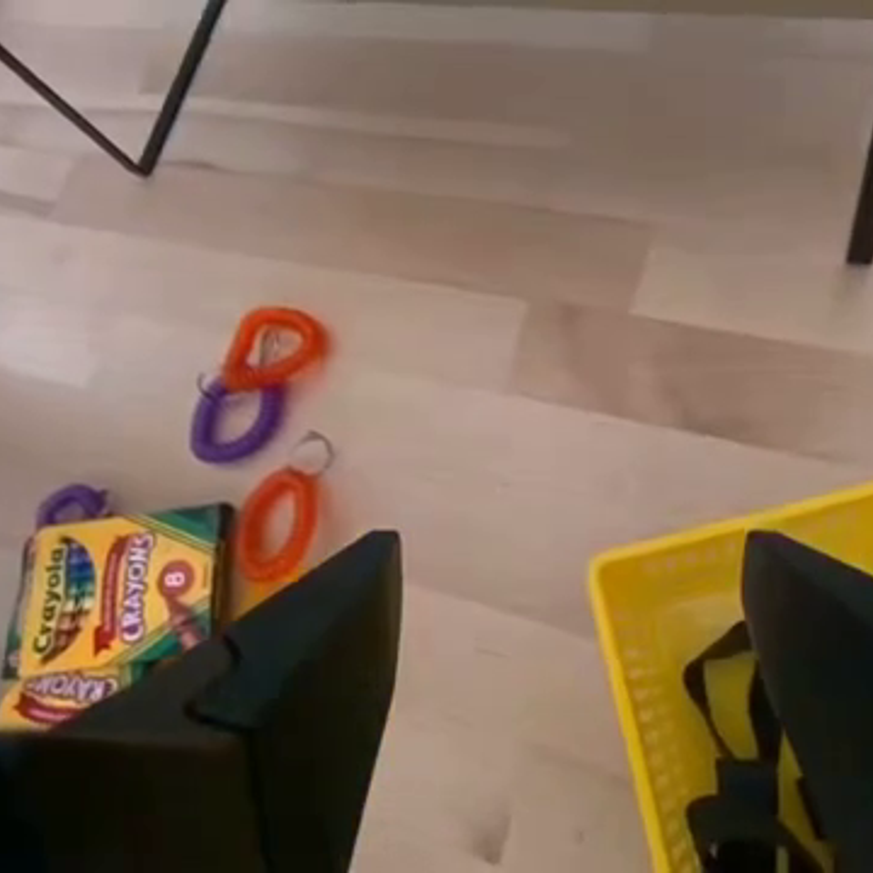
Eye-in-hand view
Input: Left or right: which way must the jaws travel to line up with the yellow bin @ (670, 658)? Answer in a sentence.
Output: The yellow bin @ (670, 658) lies to the gripper's right.
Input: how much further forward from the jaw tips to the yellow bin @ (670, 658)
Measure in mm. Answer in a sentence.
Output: The fingertips would come level with the yellow bin @ (670, 658) after a forward move of 162mm.
